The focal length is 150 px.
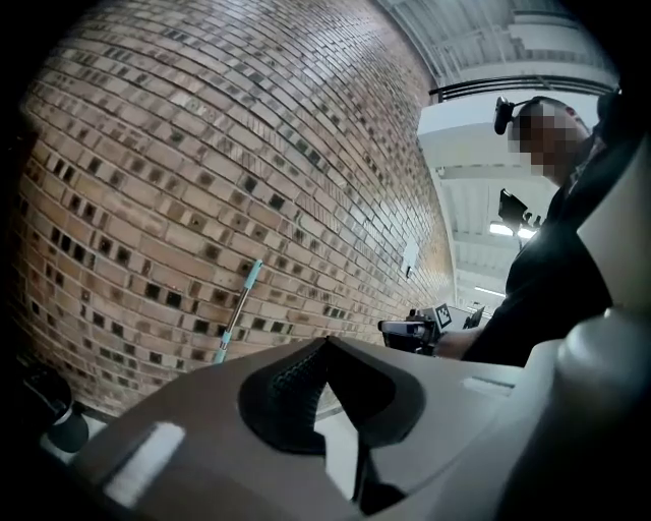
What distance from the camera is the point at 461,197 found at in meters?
1.819

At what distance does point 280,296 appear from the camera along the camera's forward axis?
0.561 metres

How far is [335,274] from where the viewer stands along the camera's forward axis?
715 millimetres

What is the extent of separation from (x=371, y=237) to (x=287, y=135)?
641 millimetres

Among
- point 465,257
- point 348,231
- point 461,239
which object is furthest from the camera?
point 465,257

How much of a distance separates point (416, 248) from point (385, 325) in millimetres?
1242

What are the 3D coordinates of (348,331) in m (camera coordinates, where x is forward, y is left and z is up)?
(0.866, -0.137, -0.431)

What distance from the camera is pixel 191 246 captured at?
359mm

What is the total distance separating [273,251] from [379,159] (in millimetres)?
801

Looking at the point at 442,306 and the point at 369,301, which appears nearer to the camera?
the point at 442,306

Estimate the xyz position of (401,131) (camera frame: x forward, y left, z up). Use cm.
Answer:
(89.8, -57.5, 97.4)

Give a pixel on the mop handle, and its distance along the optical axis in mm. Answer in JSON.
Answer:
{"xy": [235, 311], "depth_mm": 440}

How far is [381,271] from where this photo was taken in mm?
970

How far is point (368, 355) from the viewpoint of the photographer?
75 millimetres

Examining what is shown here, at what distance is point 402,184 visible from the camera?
97.3 centimetres

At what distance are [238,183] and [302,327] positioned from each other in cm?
61.1

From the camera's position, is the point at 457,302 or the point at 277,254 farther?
the point at 457,302

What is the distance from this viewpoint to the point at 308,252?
606 mm
